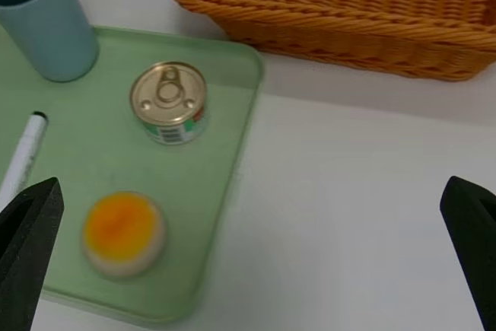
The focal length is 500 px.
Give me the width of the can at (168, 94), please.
Approximately 6 cm.
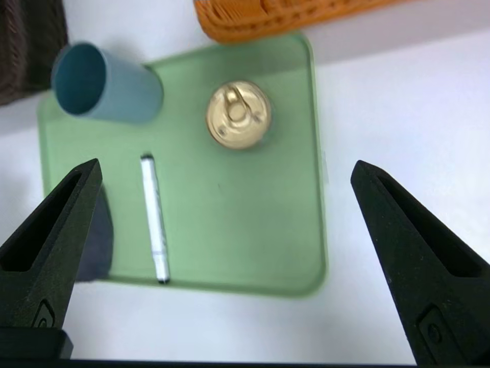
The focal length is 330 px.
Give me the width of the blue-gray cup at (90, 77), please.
Approximately 6 cm.
